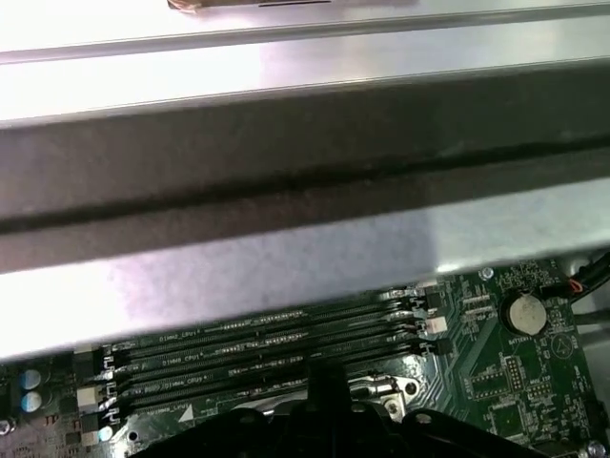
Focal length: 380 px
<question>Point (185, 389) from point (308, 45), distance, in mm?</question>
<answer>201 mm.</answer>
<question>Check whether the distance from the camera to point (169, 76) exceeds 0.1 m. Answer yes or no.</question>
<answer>Yes.</answer>
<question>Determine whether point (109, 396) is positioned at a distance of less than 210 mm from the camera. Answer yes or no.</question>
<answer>Yes.</answer>
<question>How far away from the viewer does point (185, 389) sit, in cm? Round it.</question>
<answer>17 cm.</answer>
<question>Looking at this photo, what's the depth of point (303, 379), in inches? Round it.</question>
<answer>7 in.</answer>
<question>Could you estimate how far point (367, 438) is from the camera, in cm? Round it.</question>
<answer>8 cm.</answer>
